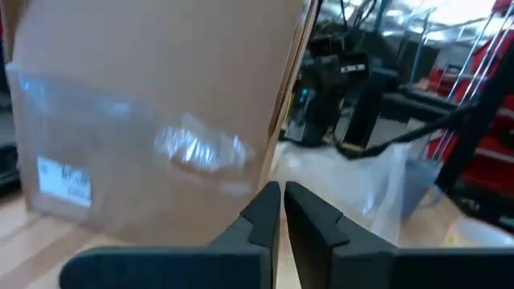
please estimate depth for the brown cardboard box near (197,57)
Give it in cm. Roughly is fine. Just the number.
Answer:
21
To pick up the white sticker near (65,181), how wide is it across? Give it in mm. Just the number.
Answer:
59
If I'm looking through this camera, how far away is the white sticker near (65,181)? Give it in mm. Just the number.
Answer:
271
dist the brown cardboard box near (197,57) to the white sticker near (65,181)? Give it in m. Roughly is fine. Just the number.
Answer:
0.20
